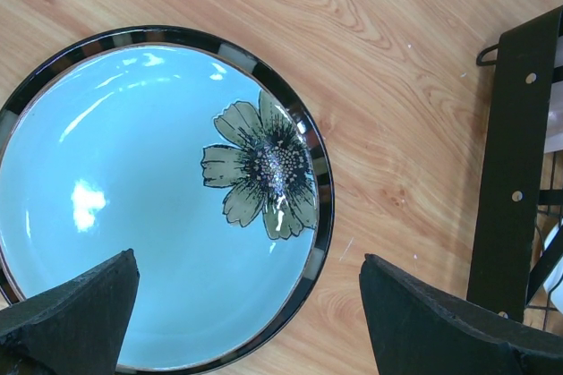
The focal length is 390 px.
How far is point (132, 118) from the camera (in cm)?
24.4
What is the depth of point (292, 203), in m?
0.27
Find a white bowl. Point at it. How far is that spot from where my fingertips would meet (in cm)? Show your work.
Where the fingertips would meet: pixel (248, 262), depth ≈ 14.9 cm
White bowl: pixel (151, 157), depth ≈ 24.9 cm
Ahead = object depth - fingertip depth = 24.9 - 14.9 = 10.0 cm
Right of the fingertips ≈ -6.3 cm
Down from the fingertips ≈ -5.6 cm
Distance = √(ahead² + right² + down²) = √(10.0² + (-6.3)² + (-5.6)²) = 13.1 cm
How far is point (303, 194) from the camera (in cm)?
27.1
